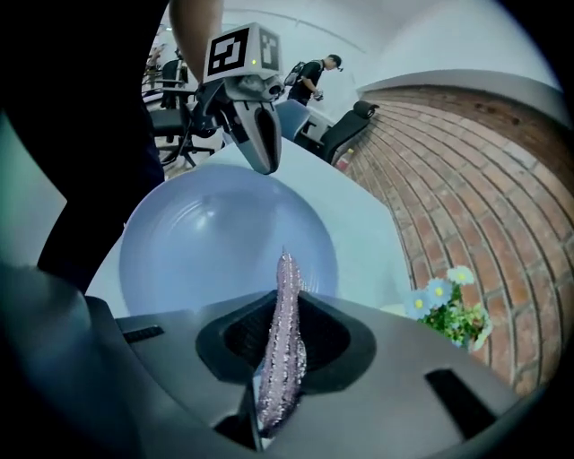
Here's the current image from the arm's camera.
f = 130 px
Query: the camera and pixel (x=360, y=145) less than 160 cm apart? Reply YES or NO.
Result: YES.
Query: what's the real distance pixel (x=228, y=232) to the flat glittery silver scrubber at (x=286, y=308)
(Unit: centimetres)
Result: I'd say 12 cm.
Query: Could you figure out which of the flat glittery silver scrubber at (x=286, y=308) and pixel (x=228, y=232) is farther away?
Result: That would be pixel (x=228, y=232).
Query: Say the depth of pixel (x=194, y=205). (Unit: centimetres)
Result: About 15 cm from the camera.
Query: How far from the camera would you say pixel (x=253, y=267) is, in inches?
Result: Pixel (x=253, y=267) sits about 6 in away.
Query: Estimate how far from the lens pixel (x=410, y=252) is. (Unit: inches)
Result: 14 in or so.
